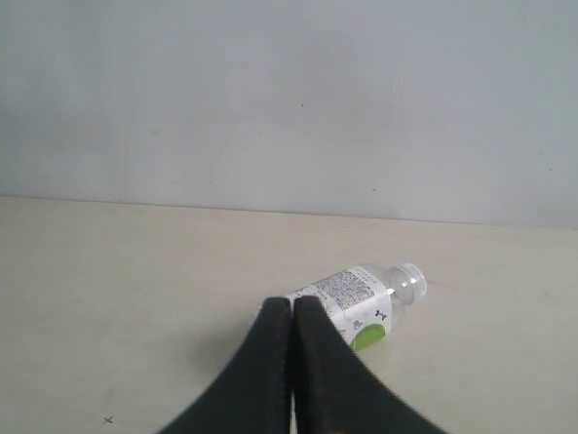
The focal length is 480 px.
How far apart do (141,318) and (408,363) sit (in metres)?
0.287

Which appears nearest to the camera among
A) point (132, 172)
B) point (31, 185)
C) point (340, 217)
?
point (340, 217)

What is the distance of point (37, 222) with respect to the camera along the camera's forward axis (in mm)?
768

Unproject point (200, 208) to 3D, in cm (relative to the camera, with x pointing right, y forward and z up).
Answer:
(-14.2, 76.6, 1.4)

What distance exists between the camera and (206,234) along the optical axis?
2.259 ft

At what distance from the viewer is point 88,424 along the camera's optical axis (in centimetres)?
41.8

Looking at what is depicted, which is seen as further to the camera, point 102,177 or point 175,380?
point 102,177

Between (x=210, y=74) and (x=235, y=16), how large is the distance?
8.7 centimetres

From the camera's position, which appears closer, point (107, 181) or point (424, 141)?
point (424, 141)

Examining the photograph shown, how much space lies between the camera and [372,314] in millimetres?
443

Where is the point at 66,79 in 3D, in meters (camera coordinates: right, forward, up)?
(-0.334, 0.718, 0.207)

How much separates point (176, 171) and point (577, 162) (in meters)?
0.545

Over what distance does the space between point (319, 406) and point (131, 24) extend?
674 millimetres

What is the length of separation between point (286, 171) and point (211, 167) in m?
0.120

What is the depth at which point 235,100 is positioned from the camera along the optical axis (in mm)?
657

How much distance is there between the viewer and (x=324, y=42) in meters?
0.582

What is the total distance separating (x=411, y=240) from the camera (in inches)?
24.68

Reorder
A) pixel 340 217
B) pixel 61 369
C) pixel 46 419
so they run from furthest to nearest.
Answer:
pixel 340 217 → pixel 61 369 → pixel 46 419

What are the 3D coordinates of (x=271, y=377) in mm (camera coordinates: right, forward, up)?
(-3, 81, -27)

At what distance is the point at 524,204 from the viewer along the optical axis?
2.027ft

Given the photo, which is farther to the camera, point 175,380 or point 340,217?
point 340,217

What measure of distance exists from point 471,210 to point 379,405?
2.020 feet

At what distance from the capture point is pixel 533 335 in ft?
1.516
